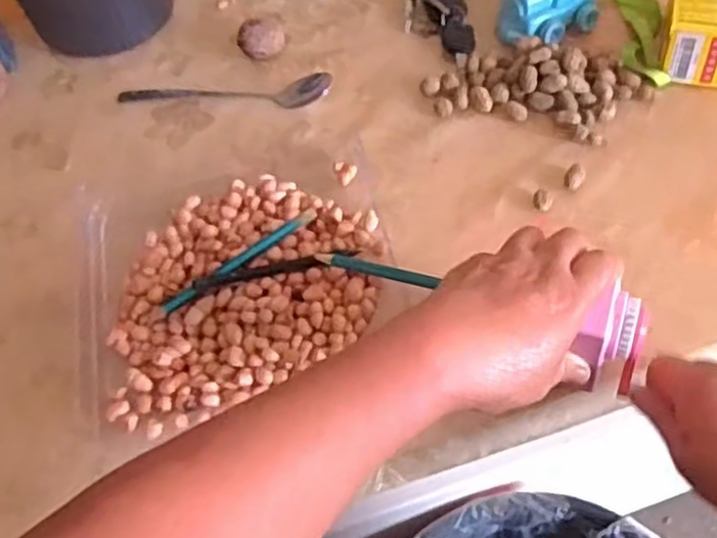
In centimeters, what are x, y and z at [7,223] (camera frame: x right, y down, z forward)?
(-24.5, -3.1, 57.1)

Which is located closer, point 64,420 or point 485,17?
point 64,420

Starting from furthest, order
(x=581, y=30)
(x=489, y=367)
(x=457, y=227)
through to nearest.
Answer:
(x=581, y=30) > (x=457, y=227) > (x=489, y=367)

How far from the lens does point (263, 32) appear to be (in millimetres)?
625

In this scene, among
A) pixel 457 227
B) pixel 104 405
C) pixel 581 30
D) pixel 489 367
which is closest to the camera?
pixel 489 367

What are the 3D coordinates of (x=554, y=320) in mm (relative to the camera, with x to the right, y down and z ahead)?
(96, 25, 343)

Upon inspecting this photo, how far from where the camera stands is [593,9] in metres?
0.60

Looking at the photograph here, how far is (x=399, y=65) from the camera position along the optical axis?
61.7 cm

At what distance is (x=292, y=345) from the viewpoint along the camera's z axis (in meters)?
0.46

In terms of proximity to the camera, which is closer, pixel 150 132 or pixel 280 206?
pixel 280 206

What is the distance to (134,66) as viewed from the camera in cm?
66.0

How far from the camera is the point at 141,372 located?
1.529ft

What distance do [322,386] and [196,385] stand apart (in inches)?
6.62

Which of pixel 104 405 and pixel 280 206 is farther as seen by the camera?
pixel 280 206

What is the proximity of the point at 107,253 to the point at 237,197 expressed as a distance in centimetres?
9.4

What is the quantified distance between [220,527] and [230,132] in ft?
1.25

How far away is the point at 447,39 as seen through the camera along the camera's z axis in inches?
24.61

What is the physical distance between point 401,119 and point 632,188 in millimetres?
186

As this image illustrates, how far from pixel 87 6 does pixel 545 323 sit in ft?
1.60

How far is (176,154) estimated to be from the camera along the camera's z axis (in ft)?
1.94

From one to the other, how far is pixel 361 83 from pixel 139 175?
0.607 ft

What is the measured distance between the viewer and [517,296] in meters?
0.35

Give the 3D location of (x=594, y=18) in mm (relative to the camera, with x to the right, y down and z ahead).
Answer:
(202, -212, 607)
